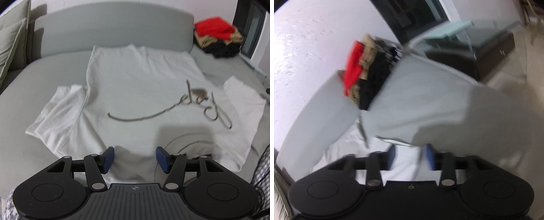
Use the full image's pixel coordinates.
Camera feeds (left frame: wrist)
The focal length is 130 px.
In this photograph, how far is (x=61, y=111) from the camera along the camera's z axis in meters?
0.227

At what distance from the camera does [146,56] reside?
44.5cm

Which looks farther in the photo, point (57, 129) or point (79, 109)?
point (79, 109)

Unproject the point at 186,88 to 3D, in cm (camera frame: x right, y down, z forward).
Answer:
(13.6, -9.0, 32.6)

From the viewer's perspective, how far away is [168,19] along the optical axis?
1.517 ft

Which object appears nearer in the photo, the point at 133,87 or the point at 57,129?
the point at 57,129

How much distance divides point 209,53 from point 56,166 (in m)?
0.649

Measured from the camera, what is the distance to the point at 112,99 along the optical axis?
0.866ft

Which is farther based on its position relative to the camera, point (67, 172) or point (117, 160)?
point (117, 160)

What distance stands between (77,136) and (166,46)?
0.570m

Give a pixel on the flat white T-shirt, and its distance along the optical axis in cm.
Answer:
(135, 88), 30.1 cm

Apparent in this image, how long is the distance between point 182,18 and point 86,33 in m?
0.489

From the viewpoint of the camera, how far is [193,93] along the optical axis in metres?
0.310

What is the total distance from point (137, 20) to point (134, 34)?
76 millimetres

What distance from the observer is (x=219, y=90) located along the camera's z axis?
34.9cm

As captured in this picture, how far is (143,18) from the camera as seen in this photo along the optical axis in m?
0.457

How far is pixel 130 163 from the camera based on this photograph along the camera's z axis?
0.172 m

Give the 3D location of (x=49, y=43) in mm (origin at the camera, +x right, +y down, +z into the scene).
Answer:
(-475, -410, 455)
